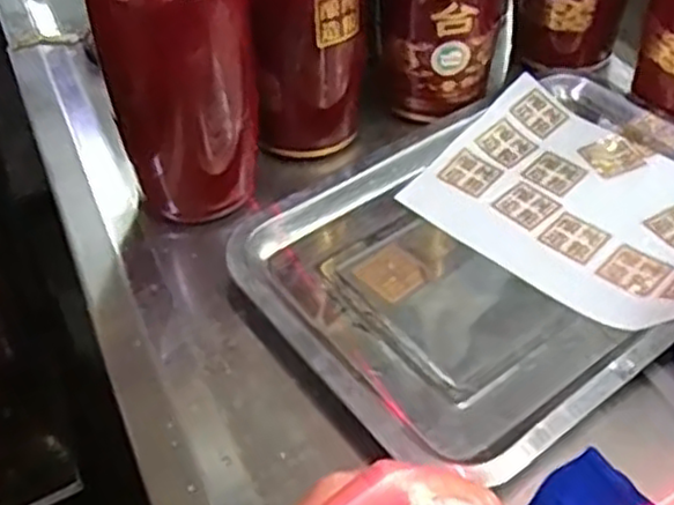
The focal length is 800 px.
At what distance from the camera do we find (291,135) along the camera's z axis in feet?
1.697

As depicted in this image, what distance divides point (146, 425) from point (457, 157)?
257 mm

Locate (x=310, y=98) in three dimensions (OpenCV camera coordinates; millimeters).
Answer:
(-17, -99, 507)

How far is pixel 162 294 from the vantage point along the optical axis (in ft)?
1.458

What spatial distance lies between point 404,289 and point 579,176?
0.150m

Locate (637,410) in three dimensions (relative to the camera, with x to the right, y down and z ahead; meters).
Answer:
(0.144, 0.075, 0.390)

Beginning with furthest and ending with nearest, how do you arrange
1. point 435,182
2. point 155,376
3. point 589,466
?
point 435,182 > point 155,376 > point 589,466

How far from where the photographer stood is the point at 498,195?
19.42 inches

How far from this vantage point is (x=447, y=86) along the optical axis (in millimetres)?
522

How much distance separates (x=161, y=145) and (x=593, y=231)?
263mm

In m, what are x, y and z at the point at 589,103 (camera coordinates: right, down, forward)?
(0.176, -0.104, 0.549)

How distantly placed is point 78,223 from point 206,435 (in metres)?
0.197

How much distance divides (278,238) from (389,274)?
0.067m

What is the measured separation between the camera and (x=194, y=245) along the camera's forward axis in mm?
476

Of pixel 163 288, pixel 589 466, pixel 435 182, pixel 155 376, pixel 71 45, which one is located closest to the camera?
pixel 589 466

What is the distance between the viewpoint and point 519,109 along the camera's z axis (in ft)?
1.770

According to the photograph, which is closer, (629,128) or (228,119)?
(228,119)

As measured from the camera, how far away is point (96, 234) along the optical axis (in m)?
0.516

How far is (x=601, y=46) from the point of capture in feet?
1.900

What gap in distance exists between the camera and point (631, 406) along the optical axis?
39.2 centimetres

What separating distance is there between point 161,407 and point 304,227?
13.6 centimetres

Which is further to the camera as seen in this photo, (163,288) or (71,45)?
(71,45)
